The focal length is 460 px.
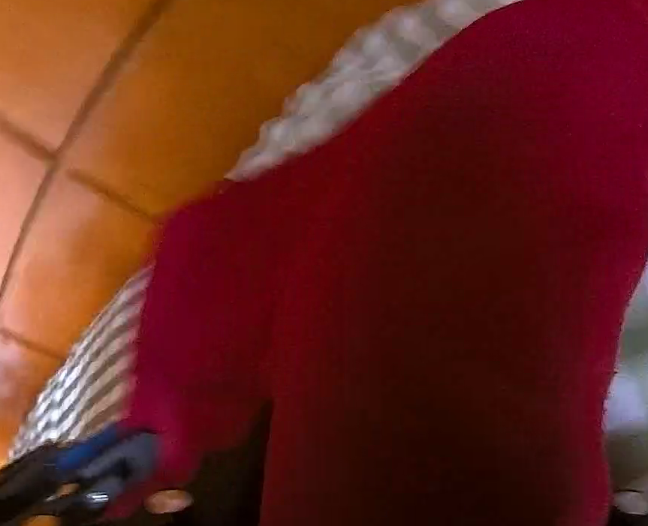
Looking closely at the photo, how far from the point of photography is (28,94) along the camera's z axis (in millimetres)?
382

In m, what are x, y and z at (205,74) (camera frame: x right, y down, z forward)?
(-0.113, -0.172, 0.395)

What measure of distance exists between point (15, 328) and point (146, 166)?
16.73 inches

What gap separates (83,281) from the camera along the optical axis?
58.1cm

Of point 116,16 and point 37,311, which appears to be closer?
point 116,16

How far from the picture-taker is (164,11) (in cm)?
34.6

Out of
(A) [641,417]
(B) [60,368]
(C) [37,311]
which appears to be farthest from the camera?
(B) [60,368]

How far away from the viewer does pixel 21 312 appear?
2.032 feet

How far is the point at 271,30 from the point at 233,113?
0.091 metres

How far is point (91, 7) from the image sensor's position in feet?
1.090

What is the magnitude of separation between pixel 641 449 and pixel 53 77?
1.661 feet

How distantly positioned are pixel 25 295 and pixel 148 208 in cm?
28.4

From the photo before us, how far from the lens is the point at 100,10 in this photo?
1.101ft

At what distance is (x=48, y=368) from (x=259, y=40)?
0.684 meters

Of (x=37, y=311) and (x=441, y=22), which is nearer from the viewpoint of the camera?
(x=441, y=22)

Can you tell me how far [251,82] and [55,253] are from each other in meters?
0.347

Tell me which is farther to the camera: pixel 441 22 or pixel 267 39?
pixel 267 39

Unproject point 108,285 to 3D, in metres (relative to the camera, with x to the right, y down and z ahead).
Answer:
(-0.296, 0.025, 0.590)

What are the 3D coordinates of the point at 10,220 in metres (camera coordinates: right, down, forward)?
(-0.403, -0.062, 0.493)

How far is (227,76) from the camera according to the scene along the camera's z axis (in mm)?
399

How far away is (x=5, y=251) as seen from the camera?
1.736 feet

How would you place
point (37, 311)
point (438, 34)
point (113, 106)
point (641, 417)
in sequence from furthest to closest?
1. point (37, 311)
2. point (113, 106)
3. point (438, 34)
4. point (641, 417)

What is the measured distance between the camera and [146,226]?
1.716 ft
